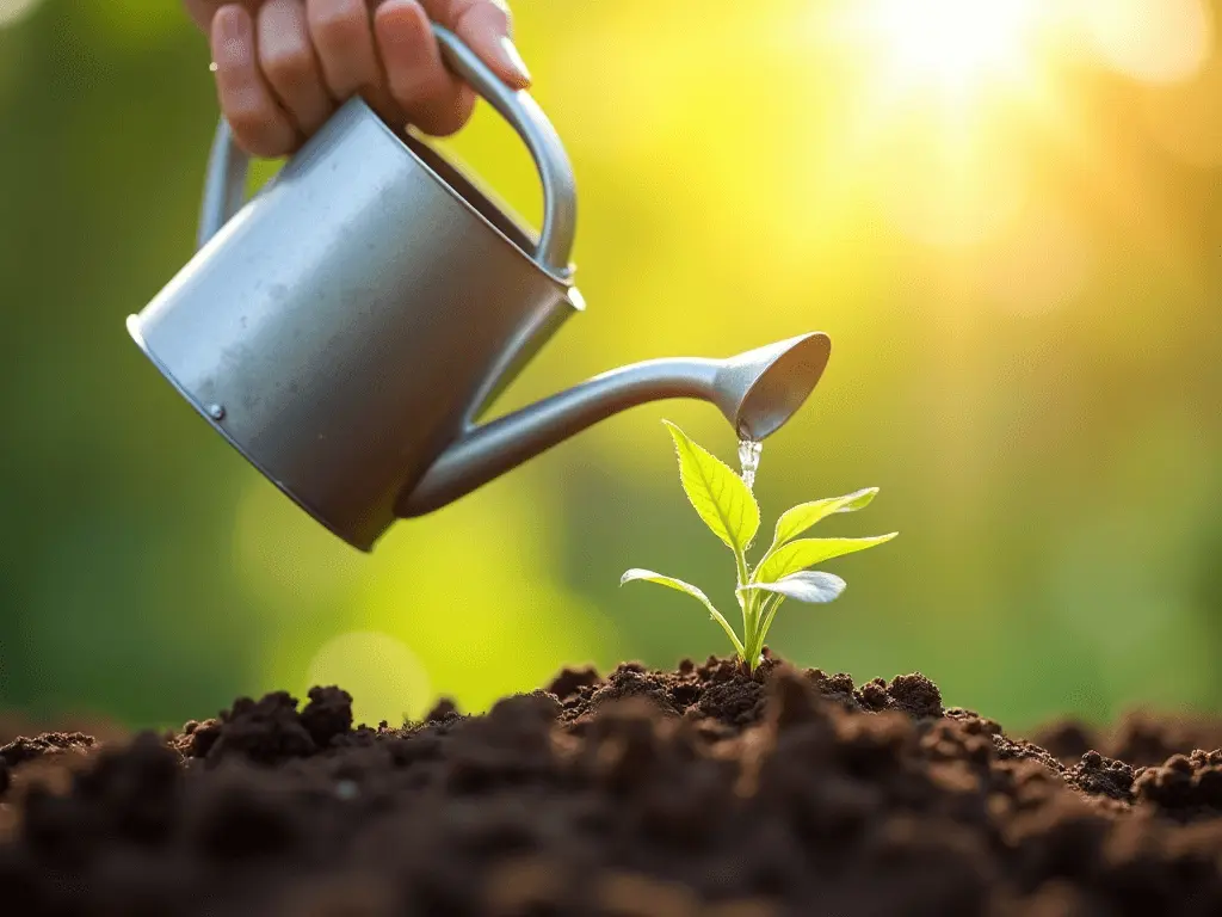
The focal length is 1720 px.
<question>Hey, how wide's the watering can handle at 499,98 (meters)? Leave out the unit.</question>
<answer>0.106</answer>
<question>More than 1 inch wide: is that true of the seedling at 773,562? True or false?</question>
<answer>true</answer>
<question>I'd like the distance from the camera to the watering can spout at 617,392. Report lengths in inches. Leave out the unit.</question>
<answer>20.2</answer>
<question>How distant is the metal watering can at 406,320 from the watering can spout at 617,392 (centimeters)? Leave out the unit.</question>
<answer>6.6</answer>
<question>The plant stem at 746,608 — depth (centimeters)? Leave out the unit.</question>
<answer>50.1</answer>
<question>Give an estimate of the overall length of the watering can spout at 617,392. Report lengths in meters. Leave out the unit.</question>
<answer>0.135</answer>
